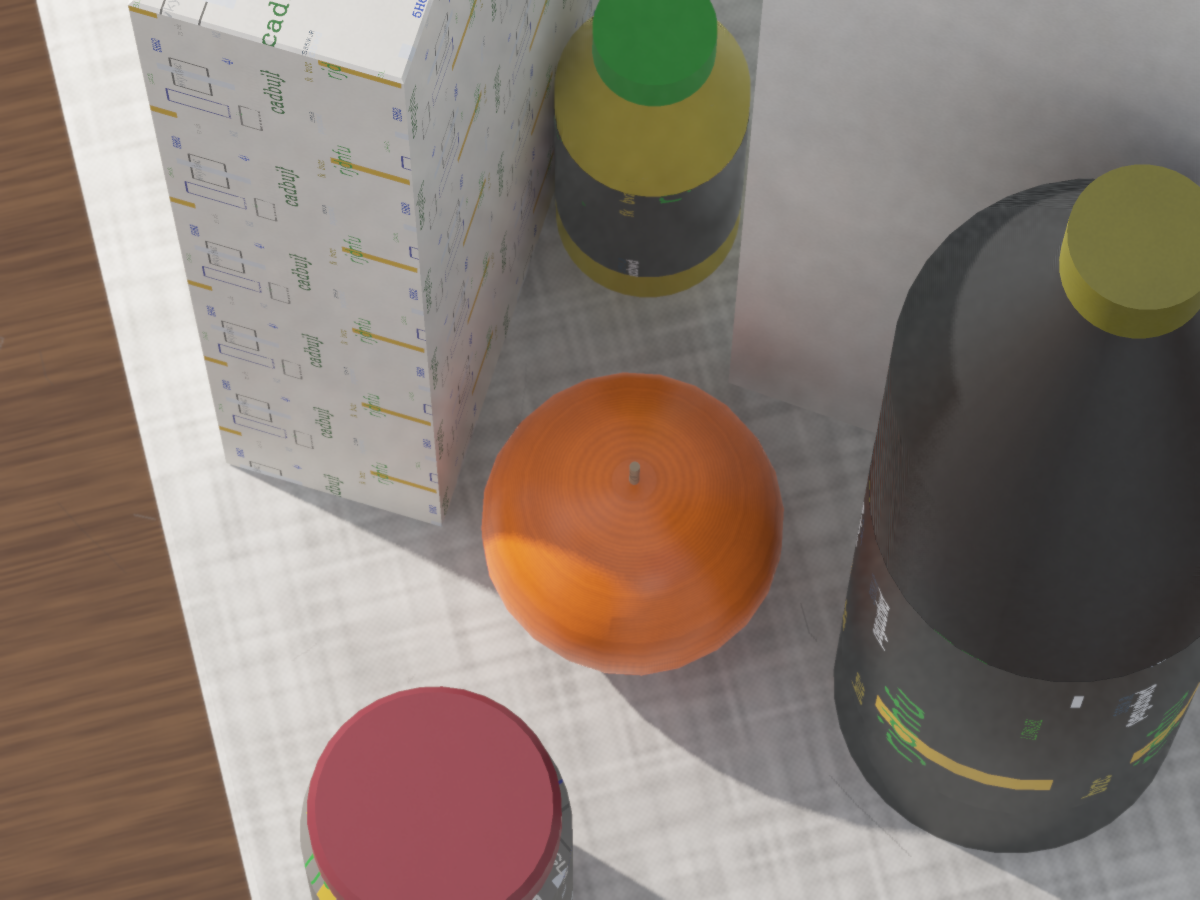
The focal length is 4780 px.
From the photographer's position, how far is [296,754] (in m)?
1.21

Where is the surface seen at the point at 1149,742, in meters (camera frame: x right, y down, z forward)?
(0.130, 0.069, 1.133)

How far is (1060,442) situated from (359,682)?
304mm

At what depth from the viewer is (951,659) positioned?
1063 mm

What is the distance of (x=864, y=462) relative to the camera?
1231 millimetres

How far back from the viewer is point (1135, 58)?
3.190 ft

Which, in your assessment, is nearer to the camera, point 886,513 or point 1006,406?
point 1006,406

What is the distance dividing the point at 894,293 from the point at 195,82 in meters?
0.22

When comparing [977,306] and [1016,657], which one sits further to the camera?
[1016,657]

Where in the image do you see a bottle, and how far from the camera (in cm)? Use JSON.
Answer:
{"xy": [1033, 519], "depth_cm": 97.1}

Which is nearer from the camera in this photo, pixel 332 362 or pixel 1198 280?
pixel 1198 280

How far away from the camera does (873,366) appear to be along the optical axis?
1190mm

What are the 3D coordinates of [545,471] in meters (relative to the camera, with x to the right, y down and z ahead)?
(-0.013, 0.005, 1.163)

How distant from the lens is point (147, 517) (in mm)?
2057

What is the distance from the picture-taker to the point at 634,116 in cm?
115.4

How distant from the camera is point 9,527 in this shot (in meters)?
2.06

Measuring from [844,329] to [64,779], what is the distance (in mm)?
909

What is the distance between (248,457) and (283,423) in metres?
0.04
